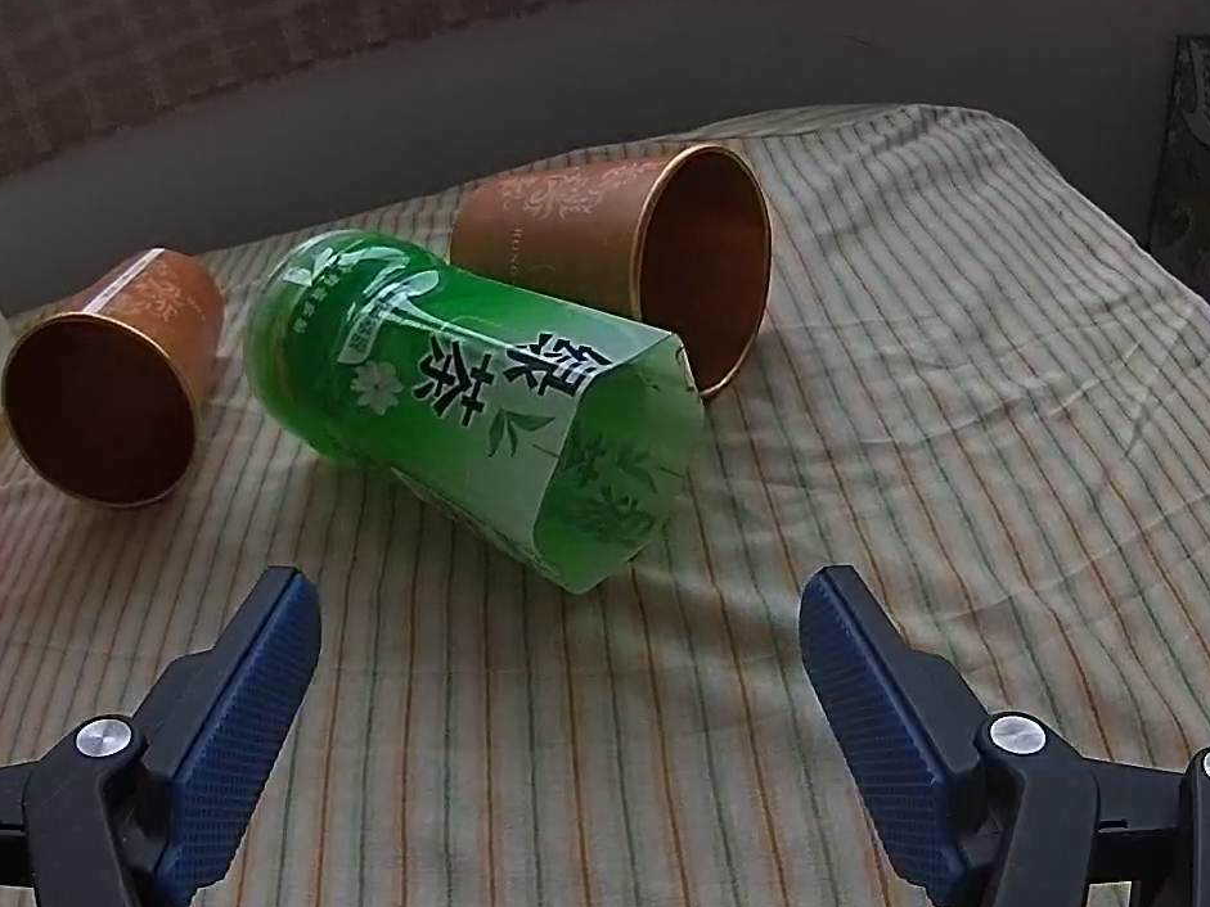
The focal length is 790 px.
- I'd like the real length of the green cup at 544,420, please. Measure in m. Just the number.
= 0.123
- Which of the orange cup at 108,386 and the green cup at 544,420 is at the greater distance from the camera?
= orange cup
- What depth would a depth sensor at the camera report for the striped cloth at 565,902, in m? Just the number.
= 0.127
- The green cup at 544,420 — how wide is it in reality, in m? Just the number.
= 0.054
